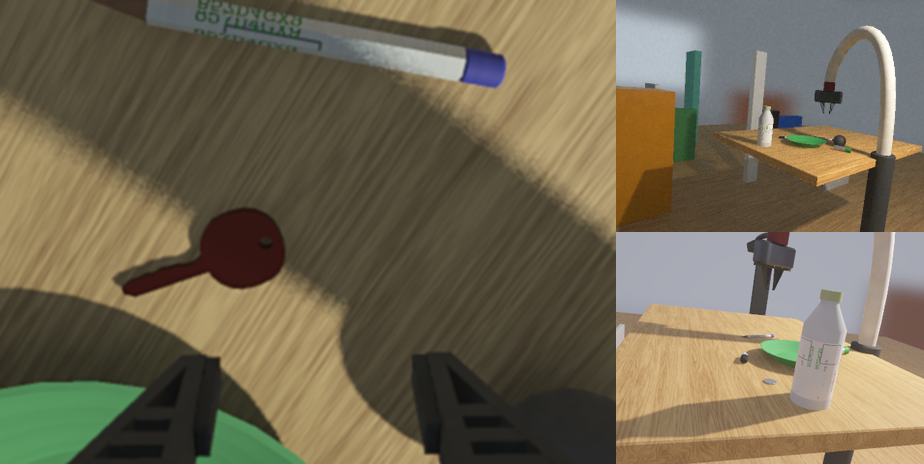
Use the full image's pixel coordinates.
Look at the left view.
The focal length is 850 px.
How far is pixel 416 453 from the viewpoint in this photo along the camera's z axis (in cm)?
28.9

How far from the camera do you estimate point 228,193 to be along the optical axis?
24.9 centimetres

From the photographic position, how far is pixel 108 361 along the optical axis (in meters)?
0.27

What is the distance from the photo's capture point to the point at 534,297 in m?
0.27

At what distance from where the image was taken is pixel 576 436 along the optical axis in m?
0.24

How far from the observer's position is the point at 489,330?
0.885ft

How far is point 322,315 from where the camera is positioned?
267 mm

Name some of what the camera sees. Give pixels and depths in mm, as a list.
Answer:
- key [224, 255]: 254 mm
- pencil [307, 35]: 221 mm

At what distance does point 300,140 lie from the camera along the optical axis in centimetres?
24.3
